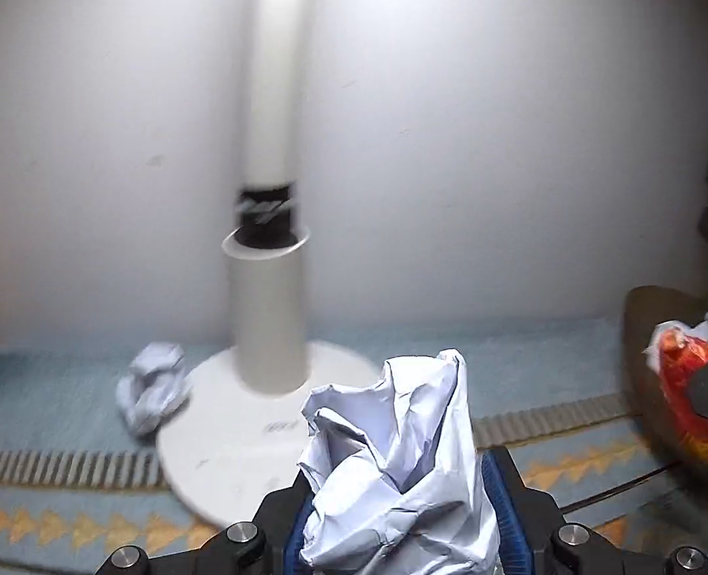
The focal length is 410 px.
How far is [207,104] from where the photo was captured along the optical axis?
237mm

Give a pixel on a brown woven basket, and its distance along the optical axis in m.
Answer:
[642, 334], 0.286 m

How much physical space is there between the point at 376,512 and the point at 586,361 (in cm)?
33.6

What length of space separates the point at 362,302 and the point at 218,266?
0.12 meters

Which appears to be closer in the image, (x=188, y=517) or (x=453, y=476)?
(x=453, y=476)

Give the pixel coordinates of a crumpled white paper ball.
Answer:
[404,492]

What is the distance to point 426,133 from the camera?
27.1cm

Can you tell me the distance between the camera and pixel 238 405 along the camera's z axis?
0.811ft

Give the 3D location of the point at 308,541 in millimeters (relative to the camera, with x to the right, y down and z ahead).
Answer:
(-11, 54, 76)

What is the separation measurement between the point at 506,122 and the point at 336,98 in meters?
0.12

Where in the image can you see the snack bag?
(677,377)

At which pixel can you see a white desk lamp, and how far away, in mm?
(272, 321), 232 mm

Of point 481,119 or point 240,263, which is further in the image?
point 481,119

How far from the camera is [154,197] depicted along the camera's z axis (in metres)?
0.26

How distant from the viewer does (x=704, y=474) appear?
0.18 metres

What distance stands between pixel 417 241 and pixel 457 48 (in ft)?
0.49

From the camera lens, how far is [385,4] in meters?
0.22

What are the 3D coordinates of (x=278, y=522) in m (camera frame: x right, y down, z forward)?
(-0.018, 0.051, 0.079)

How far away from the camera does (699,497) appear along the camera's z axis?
19.4cm

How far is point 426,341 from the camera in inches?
13.47

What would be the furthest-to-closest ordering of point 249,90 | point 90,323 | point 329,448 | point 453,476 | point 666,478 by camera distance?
point 90,323 → point 666,478 → point 249,90 → point 329,448 → point 453,476
